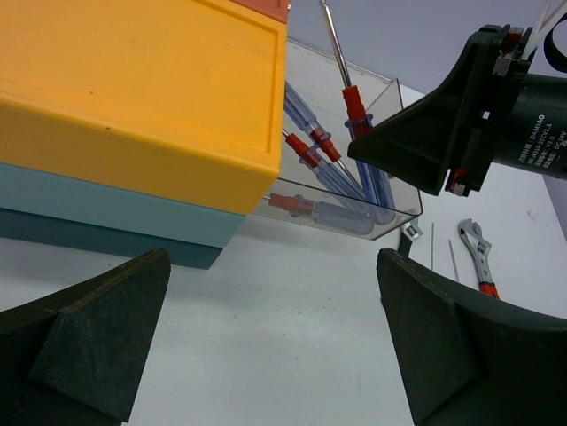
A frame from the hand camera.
pixel 160,65 or pixel 235,366 in front: pixel 160,65
depth of pixel 367,21 (cm): 64.3
measured depth of pixel 429,295 (cm): 9.7
measured distance pixel 367,21 to pixel 64,220 (cm): 61.0
lens-to-pixel 141,23 distance (cm): 23.7
